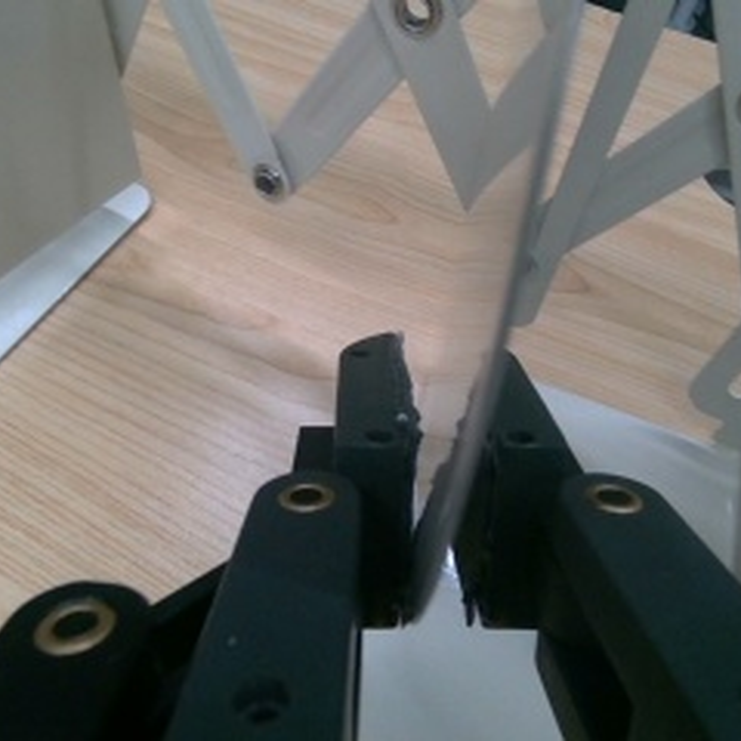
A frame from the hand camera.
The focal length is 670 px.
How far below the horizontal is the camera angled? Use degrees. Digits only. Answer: 56
